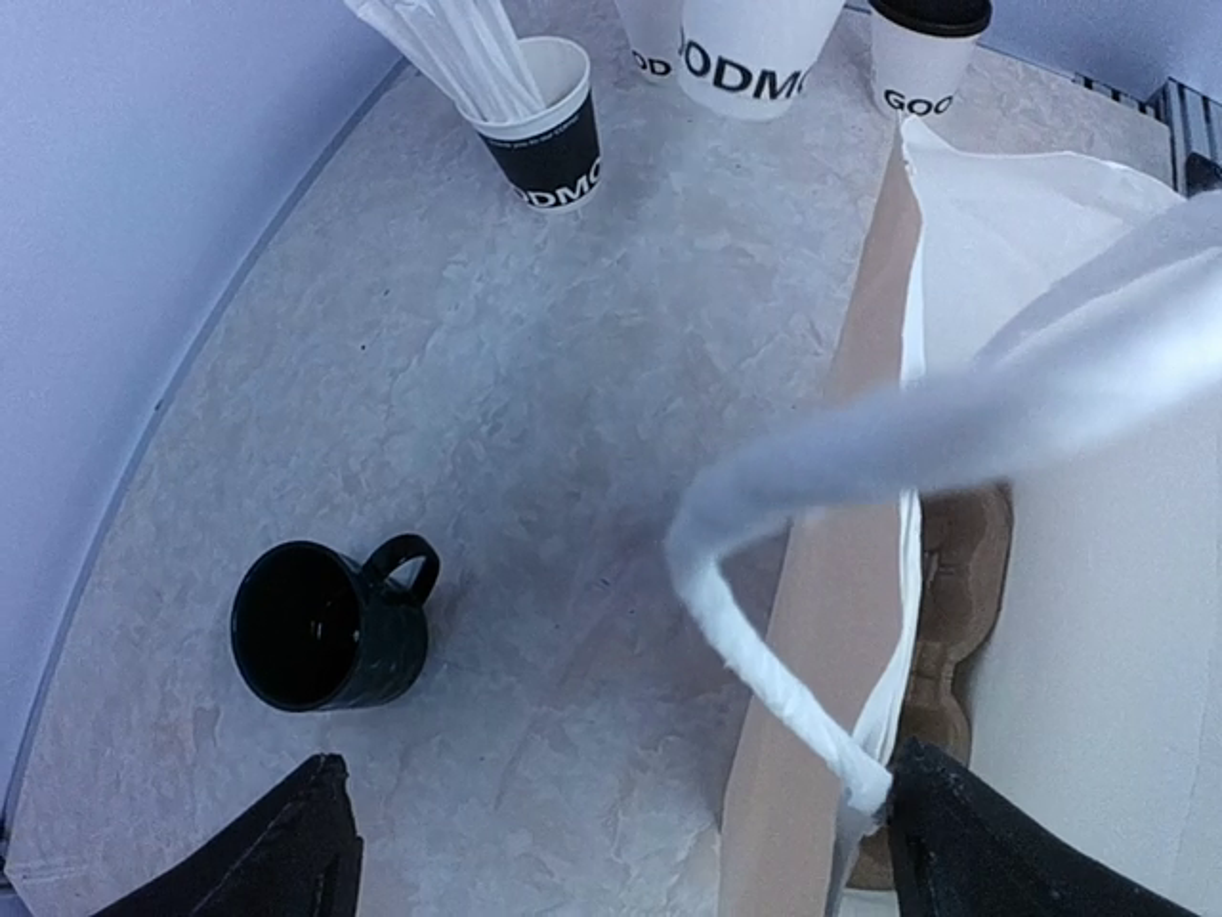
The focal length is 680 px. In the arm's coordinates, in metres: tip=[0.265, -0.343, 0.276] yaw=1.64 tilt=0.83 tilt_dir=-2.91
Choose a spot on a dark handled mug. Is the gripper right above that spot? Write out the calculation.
Dark handled mug: pixel (329, 635)
Spot straight below the gripper: (709, 726)
Gap right in the image ≈ -0.228 m
Gap up in the image ≈ 0.052 m
Image right, in the arm's axes = (cos(yaw), sin(yaw)) = (cos(1.64), sin(1.64)) = (-0.069, 0.998)
Image up, in the arm's axes = (-sin(yaw), cos(yaw)) = (-0.998, -0.069)
Move = gap right × image right + gap up × image up = -0.228 × (-0.069, 0.998) + 0.052 × (-0.998, -0.069) = (-0.036, -0.231) m
New position = tip + move = (0.265, -0.343) + (-0.036, -0.231) = (0.229, -0.574) m
Length of the move = √((-0.036)² + (-0.231)²) = 0.234 m
Lined up (within 0.02 m)? 0.234 ≥ 0.02, so no
